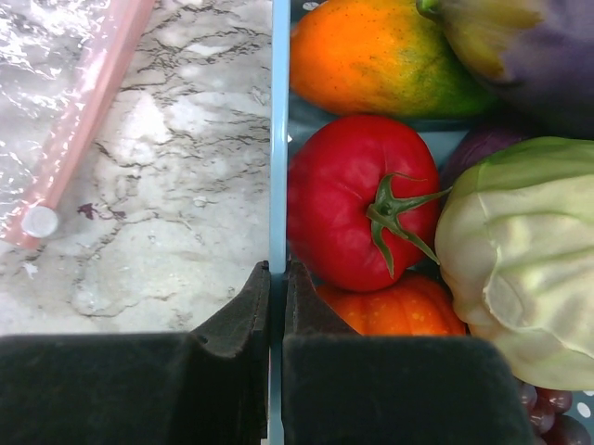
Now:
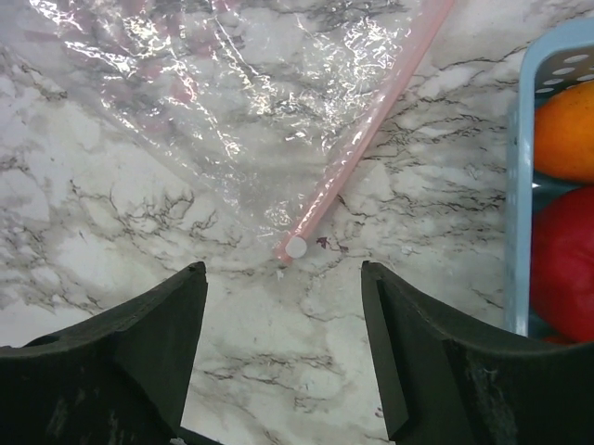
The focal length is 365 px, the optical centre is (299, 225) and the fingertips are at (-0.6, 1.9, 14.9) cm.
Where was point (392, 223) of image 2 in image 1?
[176, 171]
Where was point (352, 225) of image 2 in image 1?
[124, 181]
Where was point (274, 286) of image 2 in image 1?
[25, 288]
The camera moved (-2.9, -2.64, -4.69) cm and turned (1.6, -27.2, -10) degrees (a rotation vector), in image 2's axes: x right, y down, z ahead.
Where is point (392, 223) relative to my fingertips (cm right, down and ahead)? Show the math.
Same point in image 1: (176, 171)
Lens distortion: small
Without the rotation = (176, 171) rotated by (-1.6, 27.2, 10) degrees = (363, 179)
Parallax in y = 179 - 223 = -44 px
Pixels from centre = 179 - 225 = -46 px
Depth = (focal length × move down - pixels from centre × move ahead) / parallax = (365 × (-2.64) - (-46) × (-4.69)) / (-44) = (-963.6 - 215.74) / (-44) = -1179.34 / (-44) = 26.8 cm
Right of the camera = (x - centre x) × depth / focal length = (392 - 299) × 26.8 / 365 = 6.8 cm
Down from the camera = (y - centre y) × depth / focal length = (223 - 225) × 26.8 / 365 = -0.1 cm
Offset = (right, down, depth) - fingertips = (6.8, -0.1, 26.8) - (-0.6, 1.9, 14.9) = (7.4, -2.0, 11.9) cm
Between the fingers? no
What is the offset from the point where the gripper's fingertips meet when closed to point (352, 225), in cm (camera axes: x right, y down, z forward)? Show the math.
Same point in image 1: (124, 181)
Lens distortion: small
Without the rotation = (124, 181) rotated by (-1.6, 27.2, 10) degrees = (317, 183)
Parallax in y = 183 - 225 = -42 px
Pixels from centre = 183 - 225 = -42 px
Depth = (focal length × move down - pixels from centre × move ahead) / parallax = (365 × (-2.64) - (-42) × (-4.69)) / (-42) = (-963.6 - 196.98) / (-42) = -1160.58 / (-42) = 27.6 cm
Right of the camera = (x - centre x) × depth / focal length = (352 - 299) × 27.6 / 365 = 4.0 cm
Down from the camera = (y - centre y) × depth / focal length = (225 - 225) × 27.6 / 365 = 0.0 cm
Offset = (right, down, depth) - fingertips = (4.0, 0.0, 27.6) - (-0.6, 1.9, 14.9) = (4.6, -1.9, 12.7) cm
Between the fingers? no
